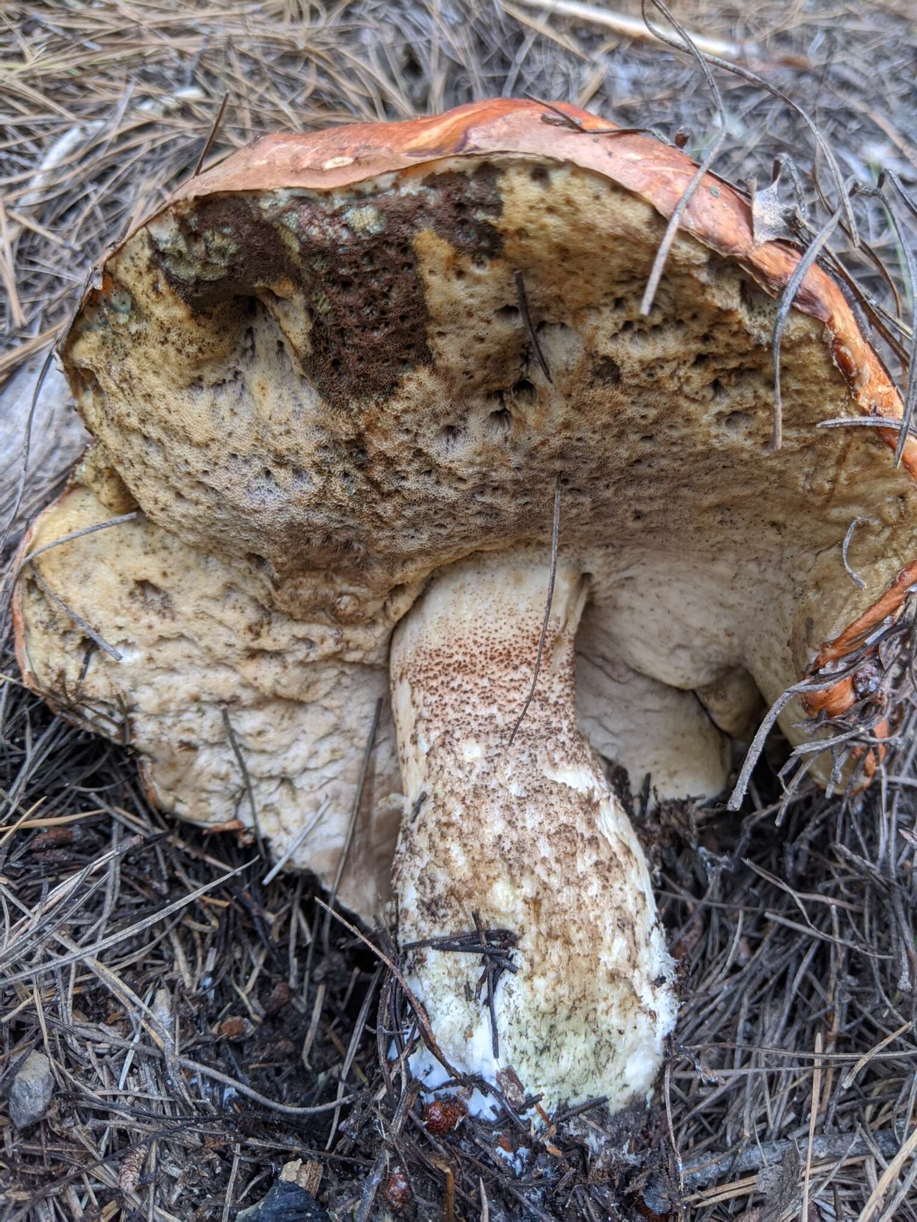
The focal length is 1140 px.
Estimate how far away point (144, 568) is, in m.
0.240
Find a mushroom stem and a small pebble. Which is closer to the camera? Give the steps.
Mushroom stem: pixel (519, 847), depth ≈ 23.3 cm
Small pebble: pixel (31, 1090), depth ≈ 21.2 cm
Depths: 21.2 < 23.3
Closer to the camera: small pebble
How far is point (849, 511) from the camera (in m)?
0.210
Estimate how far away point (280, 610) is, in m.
0.246
